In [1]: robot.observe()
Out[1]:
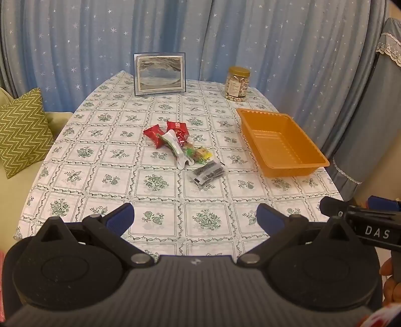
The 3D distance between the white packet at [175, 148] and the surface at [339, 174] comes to 139.8 cm.
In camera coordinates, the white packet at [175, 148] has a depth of 45.0 cm.
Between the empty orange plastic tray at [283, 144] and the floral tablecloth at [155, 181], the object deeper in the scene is the empty orange plastic tray.
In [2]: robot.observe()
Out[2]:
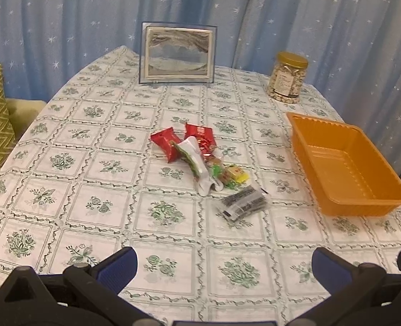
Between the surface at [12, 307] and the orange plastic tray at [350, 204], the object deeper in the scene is the orange plastic tray at [350, 204].
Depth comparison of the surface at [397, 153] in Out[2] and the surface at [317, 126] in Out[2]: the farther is the surface at [397, 153] in Out[2].
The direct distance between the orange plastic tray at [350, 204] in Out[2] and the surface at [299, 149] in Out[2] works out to 18.4 cm.
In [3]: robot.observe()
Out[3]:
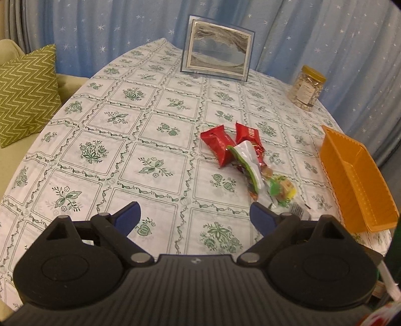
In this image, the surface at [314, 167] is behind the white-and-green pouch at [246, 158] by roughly 8.7 cm.
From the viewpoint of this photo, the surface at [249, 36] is 47.1 cm away.
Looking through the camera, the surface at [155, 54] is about 55.9 cm away.
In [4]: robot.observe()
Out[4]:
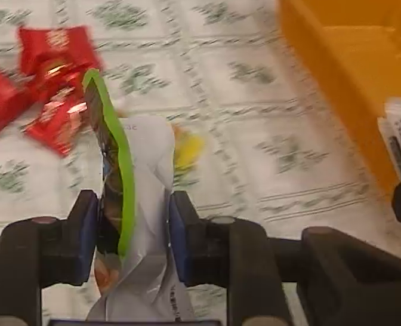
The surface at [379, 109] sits 27.1 cm from the camera.
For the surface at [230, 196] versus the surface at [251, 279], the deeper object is the surface at [230, 196].
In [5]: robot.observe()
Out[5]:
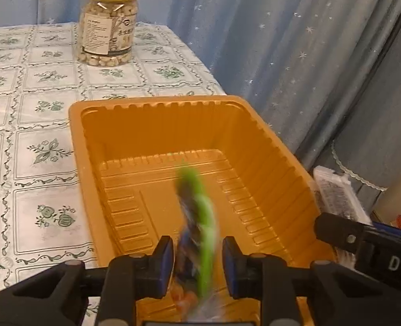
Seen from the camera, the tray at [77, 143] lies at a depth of 23.6 cm.
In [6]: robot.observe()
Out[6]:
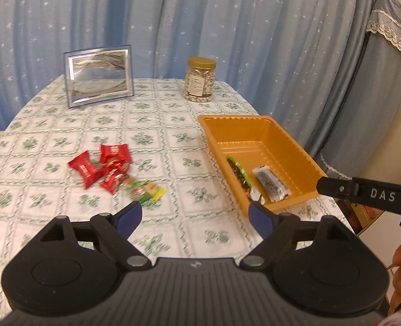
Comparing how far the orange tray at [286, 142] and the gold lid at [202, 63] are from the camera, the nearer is the orange tray.
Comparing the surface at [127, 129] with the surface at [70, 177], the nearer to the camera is the surface at [70, 177].
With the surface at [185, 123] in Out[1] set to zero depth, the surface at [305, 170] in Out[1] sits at -15.9 cm.
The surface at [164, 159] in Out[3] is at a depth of 27.6 cm.
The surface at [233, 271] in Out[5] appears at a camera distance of 10.2 cm.
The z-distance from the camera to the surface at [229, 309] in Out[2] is 27.8 cm.
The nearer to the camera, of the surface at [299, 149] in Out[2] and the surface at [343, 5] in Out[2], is the surface at [299, 149] in Out[2].
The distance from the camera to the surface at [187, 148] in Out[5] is 36.0 cm.
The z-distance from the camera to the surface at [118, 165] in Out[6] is 34.5 cm.
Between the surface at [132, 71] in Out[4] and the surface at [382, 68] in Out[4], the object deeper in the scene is the surface at [382, 68] in Out[4].
